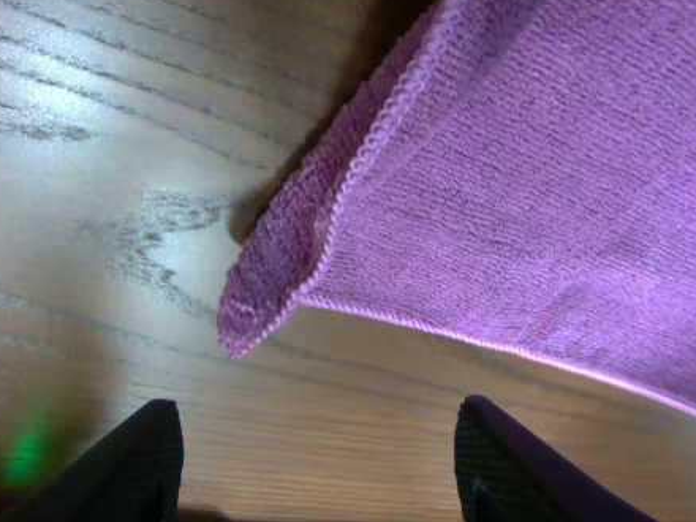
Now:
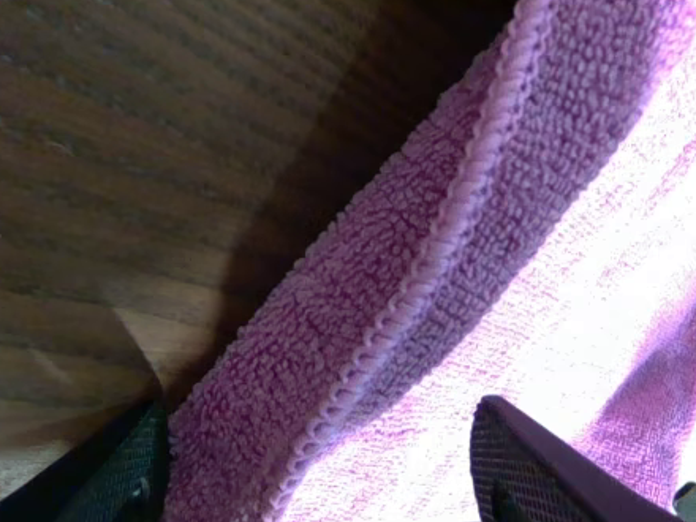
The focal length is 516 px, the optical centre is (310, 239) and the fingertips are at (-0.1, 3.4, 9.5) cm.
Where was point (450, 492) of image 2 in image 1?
[572, 340]
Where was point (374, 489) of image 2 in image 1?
[474, 291]
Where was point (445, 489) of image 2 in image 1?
[565, 332]
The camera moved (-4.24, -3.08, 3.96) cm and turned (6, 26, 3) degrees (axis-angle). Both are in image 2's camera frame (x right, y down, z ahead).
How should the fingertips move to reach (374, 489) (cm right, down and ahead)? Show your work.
Same point in image 1: (474, 291)
Lens distortion: small
Corrected for the turn = (474, 291) rotated by (-6, -26, -3) degrees = (238, 342)
Disparity in y = 342 - 489 = -147 px
Pixels from centre = 342 - 239 = 103 px
Depth = (focal length × move down - pixels from centre × move ahead) / disparity = (516 × (-3.08) - 103 × 3.96) / (-147) = (-1589.28 - 407.88) / (-147) = -1997.16 / (-147) = 13.6 cm
Right of the camera = (x - centre x) × depth / focal length = (374 - 310) × 13.6 / 516 = 1.7 cm
Down from the camera = (y - centre y) × depth / focal length = (489 - 239) × 13.6 / 516 = 6.6 cm
Offset = (right, down, depth) - fingertips = (1.7, 6.6, 13.6) - (-0.1, 3.4, 9.5) = (1.8, 3.2, 4.1) cm
Between the fingers? no
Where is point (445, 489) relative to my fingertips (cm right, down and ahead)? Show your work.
Same point in image 1: (565, 332)
Lens distortion: small
Corrected for the turn = (565, 332) rotated by (-6, -26, -3) degrees = (320, 370)
Disparity in x = 320 - 445 = -125 px
Pixels from centre = 320 - 310 = 10 px
Depth = (focal length × move right - pixels from centre × move ahead) / disparity = (516 × (-4.24) - 10 × 3.96) / (-125) = (-2187.84 - 39.6) / (-125) = -2227.44 / (-125) = 17.8 cm
Right of the camera = (x - centre x) × depth / focal length = (445 - 310) × 17.8 / 516 = 4.7 cm
Down from the camera = (y - centre y) × depth / focal length = (489 - 239) × 17.8 / 516 = 8.6 cm
Offset = (right, down, depth) - fingertips = (4.7, 8.6, 17.8) - (-0.1, 3.4, 9.5) = (4.8, 5.2, 8.3) cm
Between the fingers? no
